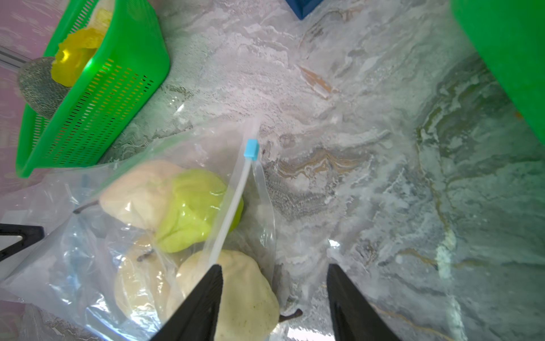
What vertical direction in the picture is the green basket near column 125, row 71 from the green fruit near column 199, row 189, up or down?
up
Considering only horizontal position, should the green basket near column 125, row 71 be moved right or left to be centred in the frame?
right
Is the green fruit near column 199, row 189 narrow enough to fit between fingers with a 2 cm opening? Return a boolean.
false
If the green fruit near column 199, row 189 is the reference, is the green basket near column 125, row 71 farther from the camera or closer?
farther
